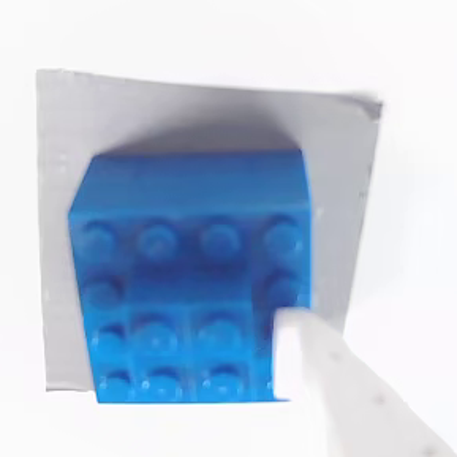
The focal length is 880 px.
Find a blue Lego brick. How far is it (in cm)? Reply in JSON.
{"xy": [190, 242], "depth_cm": 11.5}
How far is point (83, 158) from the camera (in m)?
0.132
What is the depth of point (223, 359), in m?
0.116
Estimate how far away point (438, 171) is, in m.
0.129
